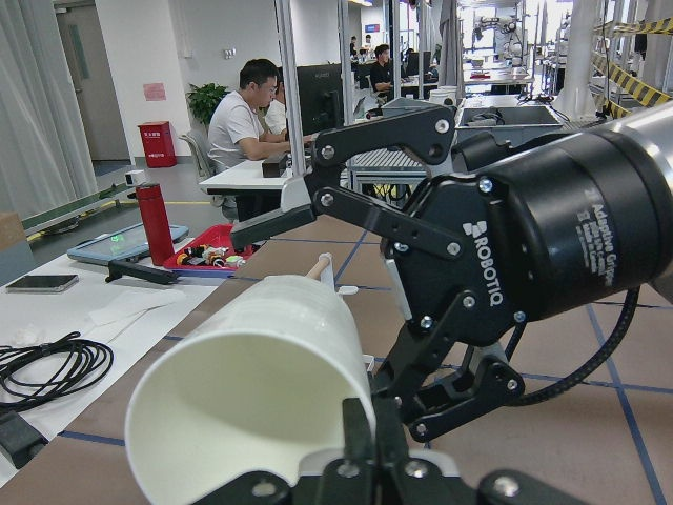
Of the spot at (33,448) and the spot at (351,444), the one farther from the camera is the spot at (33,448).
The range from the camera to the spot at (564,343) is 76.5 cm.
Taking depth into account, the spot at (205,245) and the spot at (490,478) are 131.8 cm apart.
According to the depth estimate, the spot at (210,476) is 16.9 cm from the camera.
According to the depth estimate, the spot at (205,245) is 136.0 cm from the camera.
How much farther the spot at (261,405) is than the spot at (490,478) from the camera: 9.0 cm.
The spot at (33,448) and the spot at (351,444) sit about 75.8 cm from each other.
